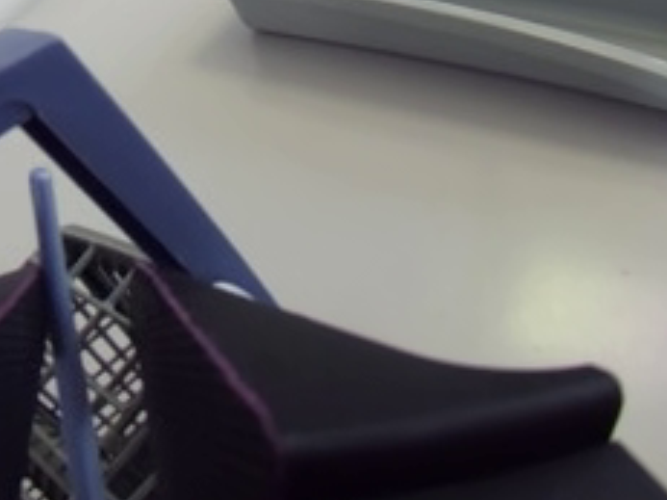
closer: the surface at 116,218 or the surface at 633,296 ... the surface at 116,218
line length the surface at 524,223 to the surface at 385,39 ... 15.1 cm
the surface at 466,229 or the surface at 278,171 in front ... the surface at 466,229
the surface at 111,10 or the surface at 385,39 farther away ... the surface at 111,10
viewer distance to the surface at 524,223 ... 29.5 cm
spatial distance the surface at 116,218 to the surface at 633,296 ... 22.7 cm
